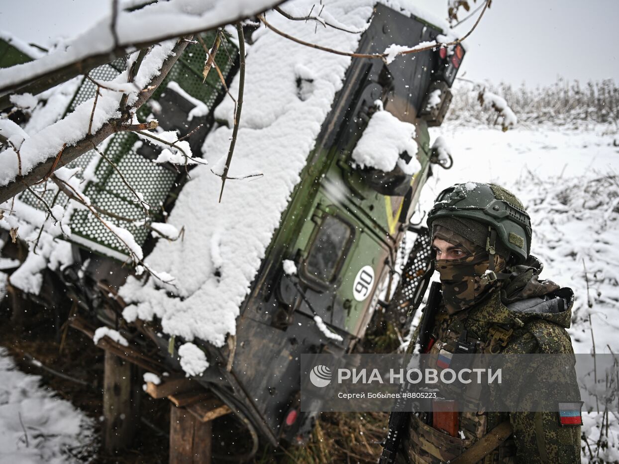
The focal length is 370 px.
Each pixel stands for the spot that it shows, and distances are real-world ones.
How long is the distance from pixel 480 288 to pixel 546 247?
4638 millimetres

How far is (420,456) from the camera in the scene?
199 centimetres

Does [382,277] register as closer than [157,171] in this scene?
No

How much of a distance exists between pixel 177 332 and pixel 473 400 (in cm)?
192

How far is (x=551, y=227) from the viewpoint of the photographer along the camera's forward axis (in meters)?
6.04

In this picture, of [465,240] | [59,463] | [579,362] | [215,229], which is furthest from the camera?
[579,362]

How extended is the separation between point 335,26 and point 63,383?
537cm

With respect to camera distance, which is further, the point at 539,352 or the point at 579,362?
the point at 579,362

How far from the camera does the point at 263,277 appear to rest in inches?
105

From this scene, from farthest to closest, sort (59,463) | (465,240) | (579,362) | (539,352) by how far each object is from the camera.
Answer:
1. (579,362)
2. (59,463)
3. (465,240)
4. (539,352)

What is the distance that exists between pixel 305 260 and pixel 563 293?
1.62 metres

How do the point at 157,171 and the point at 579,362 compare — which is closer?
the point at 157,171

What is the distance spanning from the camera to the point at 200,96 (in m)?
3.46

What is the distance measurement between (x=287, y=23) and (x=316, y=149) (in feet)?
4.99

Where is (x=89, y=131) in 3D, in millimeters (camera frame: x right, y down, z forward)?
(-654, -301, 1081)

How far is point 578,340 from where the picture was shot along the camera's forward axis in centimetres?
430

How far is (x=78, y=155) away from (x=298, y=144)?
181cm

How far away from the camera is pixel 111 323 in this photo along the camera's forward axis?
133 inches

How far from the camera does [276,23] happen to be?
3.54m

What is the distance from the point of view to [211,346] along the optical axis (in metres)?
2.50

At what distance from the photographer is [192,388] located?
3208 mm

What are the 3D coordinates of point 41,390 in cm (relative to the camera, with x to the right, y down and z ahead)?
(-332, 196, 448)

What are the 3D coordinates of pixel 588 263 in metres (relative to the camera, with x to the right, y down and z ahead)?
(3.84, 0.44, 5.18)
